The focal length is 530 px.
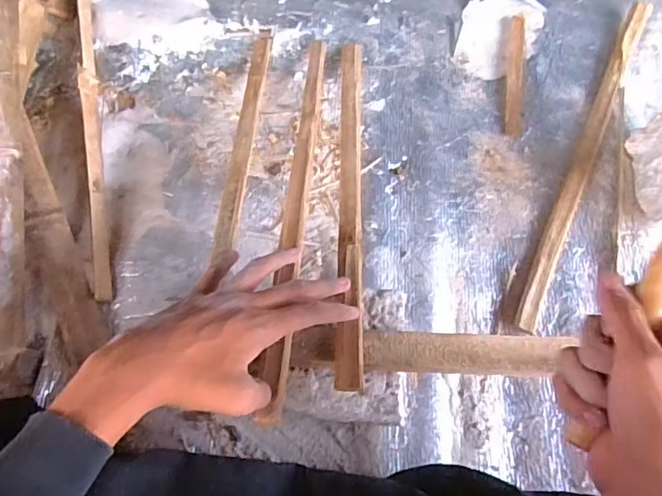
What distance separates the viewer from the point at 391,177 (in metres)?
0.638

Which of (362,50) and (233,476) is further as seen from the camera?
(362,50)

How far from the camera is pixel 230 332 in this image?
0.389 meters

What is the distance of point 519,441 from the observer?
0.527 m

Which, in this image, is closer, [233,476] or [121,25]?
[233,476]

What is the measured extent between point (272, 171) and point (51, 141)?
27.6 cm

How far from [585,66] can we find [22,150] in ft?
2.229

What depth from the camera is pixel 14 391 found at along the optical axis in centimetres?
50.1

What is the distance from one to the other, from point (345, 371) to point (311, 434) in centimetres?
12.3

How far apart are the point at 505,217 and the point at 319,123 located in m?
0.248

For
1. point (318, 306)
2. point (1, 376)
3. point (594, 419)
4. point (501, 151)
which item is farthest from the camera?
point (501, 151)

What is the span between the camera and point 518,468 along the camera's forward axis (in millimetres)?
516

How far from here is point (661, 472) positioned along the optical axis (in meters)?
0.306

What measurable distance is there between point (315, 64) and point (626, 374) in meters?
0.504

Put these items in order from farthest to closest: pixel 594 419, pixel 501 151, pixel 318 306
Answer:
pixel 501 151 → pixel 318 306 → pixel 594 419

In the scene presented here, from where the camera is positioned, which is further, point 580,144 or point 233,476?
point 580,144

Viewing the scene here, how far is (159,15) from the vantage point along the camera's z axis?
693 mm

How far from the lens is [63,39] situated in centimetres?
67.1

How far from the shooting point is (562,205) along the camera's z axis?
627 mm

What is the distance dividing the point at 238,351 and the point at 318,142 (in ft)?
1.115

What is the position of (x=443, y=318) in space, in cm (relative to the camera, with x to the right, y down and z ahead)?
(11.7, 7.4, 56.7)

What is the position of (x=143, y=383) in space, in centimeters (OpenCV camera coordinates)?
(-12.7, 9.2, 34.9)

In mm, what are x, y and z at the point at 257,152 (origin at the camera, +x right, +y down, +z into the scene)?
(-90, -115, 640)
